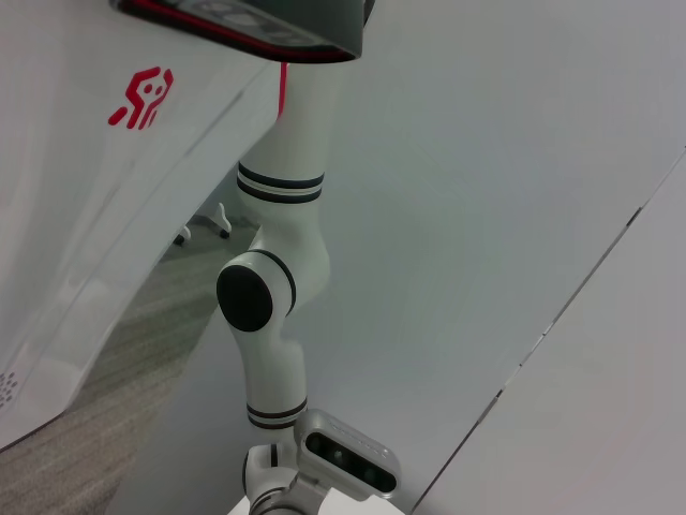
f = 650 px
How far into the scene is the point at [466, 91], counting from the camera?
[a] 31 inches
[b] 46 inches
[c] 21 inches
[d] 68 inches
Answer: a
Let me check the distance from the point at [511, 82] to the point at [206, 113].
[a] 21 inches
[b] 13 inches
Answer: a
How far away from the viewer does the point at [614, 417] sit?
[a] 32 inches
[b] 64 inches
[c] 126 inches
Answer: a
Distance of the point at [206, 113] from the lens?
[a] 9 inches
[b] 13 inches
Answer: b
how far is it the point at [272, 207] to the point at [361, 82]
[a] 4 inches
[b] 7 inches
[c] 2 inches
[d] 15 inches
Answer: d
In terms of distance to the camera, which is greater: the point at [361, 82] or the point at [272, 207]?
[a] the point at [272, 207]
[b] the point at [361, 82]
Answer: b
